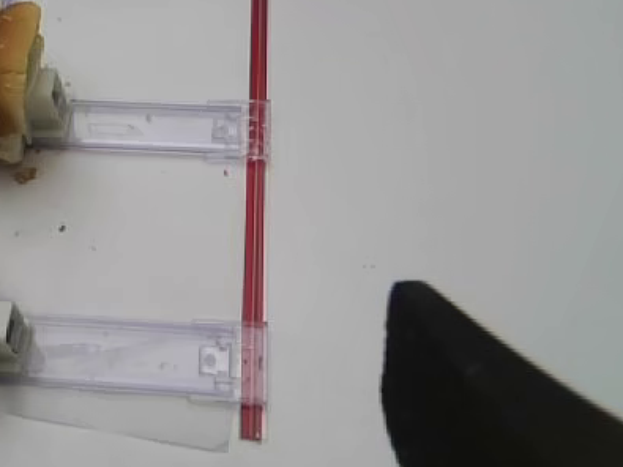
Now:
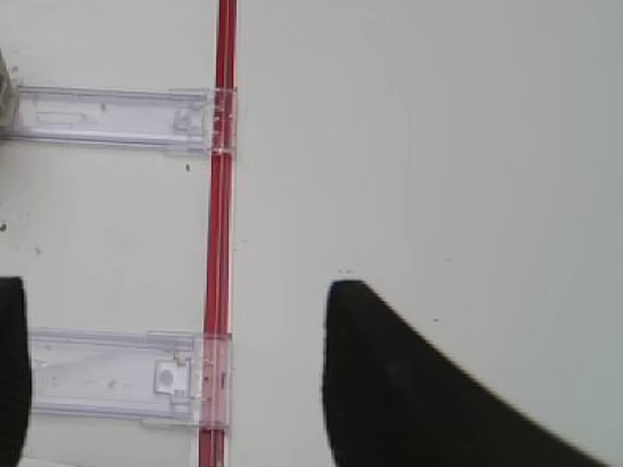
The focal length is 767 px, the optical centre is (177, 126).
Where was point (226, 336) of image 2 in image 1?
[262, 324]
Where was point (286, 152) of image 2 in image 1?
[314, 157]
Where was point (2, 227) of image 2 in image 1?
[61, 228]
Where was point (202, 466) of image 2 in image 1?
[243, 436]
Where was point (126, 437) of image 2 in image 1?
[176, 412]
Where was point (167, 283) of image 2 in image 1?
[209, 277]
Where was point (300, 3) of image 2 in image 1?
[327, 18]
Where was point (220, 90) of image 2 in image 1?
[253, 102]
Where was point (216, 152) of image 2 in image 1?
[251, 158]
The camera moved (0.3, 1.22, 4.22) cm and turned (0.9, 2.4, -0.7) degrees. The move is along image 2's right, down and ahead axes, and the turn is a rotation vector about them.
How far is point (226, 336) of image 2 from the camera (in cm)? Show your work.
In image 1: (262, 324)
Lens distortion: small
With the camera's turn undone = (262, 324) rotated by (-0.9, -2.4, 0.7) degrees = (227, 337)
Parallax in x = 227 − 226 = 1 px, too small to triangulate
Depth by eye ≈ 33.9 cm
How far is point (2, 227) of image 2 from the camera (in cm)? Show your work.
In image 1: (61, 228)
Lens distortion: small
With the camera's turn undone = (61, 228) rotated by (-0.9, -2.4, 0.7) degrees = (26, 239)
Parallax in x = 26 − 2 = 24 px
Pixels from centre = 26 − 177 = -151 px
Depth = (focal length × move right − pixels from centre × move ahead) / parallax = (767 × 0.3 − (-151) × 4.22) / 24 = (230.1 − (-637.22)) / 24 = 867.32 / 24 = 36.1 cm
